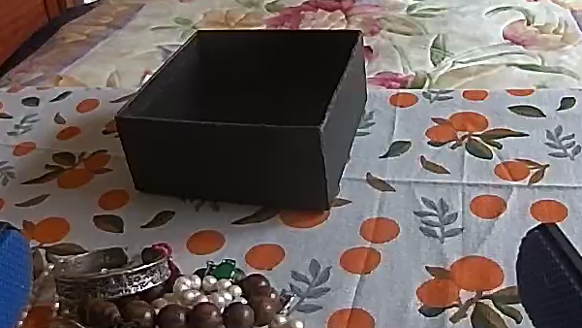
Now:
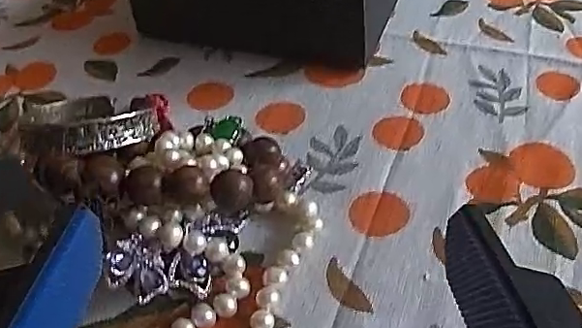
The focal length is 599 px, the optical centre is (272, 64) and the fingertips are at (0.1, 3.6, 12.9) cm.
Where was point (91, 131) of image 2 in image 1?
[120, 280]
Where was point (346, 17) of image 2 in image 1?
[311, 172]
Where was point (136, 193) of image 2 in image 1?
[165, 326]
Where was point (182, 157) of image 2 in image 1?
[196, 296]
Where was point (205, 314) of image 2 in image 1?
out of view
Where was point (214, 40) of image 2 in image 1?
[202, 194]
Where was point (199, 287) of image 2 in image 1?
out of view
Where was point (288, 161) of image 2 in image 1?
[276, 291]
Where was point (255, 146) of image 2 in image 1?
[249, 282]
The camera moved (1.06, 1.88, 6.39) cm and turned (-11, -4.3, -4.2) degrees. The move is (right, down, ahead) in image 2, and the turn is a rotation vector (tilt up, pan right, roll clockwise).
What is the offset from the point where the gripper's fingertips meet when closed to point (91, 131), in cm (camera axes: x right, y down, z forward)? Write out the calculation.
In image 1: (120, 280)
Lens distortion: too large to triangulate
Estimated depth: about 20.8 cm
Right of the camera: about -6.5 cm
Down from the camera: about 2.4 cm
From the fingertips = (right, down, depth) - fingertips = (-6.5, 2.4, 20.8) - (0.1, 3.6, 12.9) = (-6.6, -1.2, 7.9) cm
Is that point where the fingertips would close? no
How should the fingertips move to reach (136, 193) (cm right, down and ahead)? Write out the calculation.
In image 1: (165, 326)
Lens distortion: too large to triangulate
Estimated depth: about 18.4 cm
Right of the camera: about -4.4 cm
Down from the camera: about 4.1 cm
From the fingertips = (right, down, depth) - fingertips = (-4.4, 4.1, 18.4) - (0.1, 3.6, 12.9) = (-4.5, 0.5, 5.5) cm
Is that point where the fingertips would close? no
